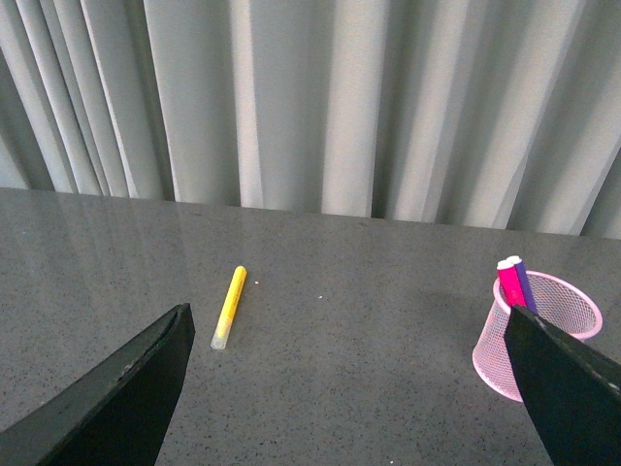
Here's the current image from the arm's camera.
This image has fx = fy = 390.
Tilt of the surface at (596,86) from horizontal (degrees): 89
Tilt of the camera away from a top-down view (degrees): 59
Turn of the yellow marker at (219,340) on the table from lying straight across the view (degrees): 87
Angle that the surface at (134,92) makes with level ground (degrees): 85
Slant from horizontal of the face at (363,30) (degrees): 85
